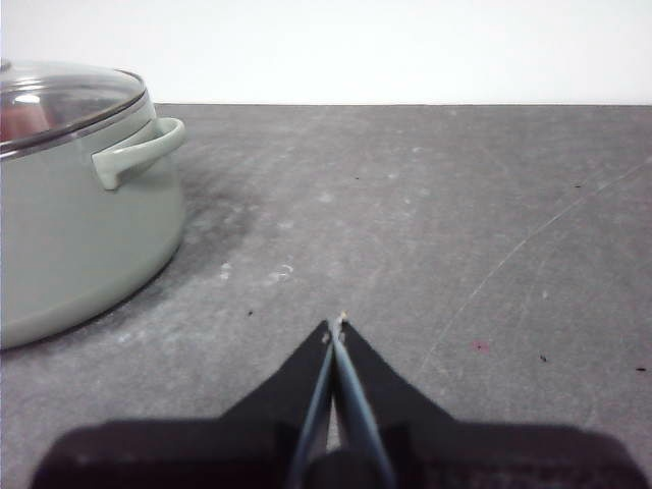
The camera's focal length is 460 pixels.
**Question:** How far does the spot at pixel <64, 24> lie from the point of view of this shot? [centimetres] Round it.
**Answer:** around 81 cm

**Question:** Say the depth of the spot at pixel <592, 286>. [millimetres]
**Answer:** around 328 mm

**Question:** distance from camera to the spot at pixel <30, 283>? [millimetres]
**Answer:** around 276 mm

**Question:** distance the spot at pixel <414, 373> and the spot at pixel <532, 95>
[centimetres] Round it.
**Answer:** around 57 cm

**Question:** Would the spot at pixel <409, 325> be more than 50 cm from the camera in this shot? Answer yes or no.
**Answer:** no

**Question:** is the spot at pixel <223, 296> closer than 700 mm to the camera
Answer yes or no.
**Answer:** yes

